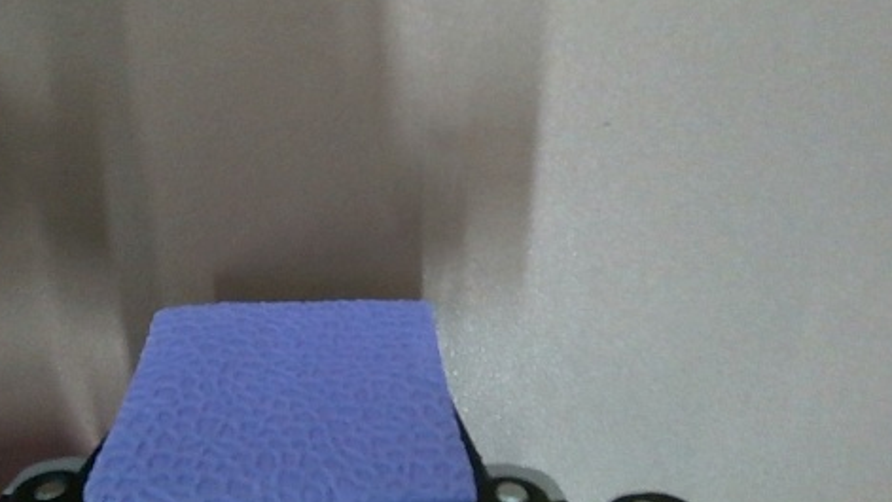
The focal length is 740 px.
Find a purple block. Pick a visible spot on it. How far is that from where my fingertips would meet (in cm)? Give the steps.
Where the fingertips would meet: pixel (295, 450), depth ≈ 16.4 cm
Purple block: pixel (283, 472), depth ≈ 10.7 cm
Forward = object depth - fingertip depth = 10.7 - 16.4 = -5.7 cm
Right of the fingertips ≈ 0.2 cm
Down from the fingertips ≈ -1.8 cm
Total distance = √(forward² + right² + down²) = √((-5.7)² + 0.2² + (-1.8)²) = 6.0 cm
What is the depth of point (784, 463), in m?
0.176
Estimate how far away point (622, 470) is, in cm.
17.7
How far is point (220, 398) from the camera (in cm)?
12.3
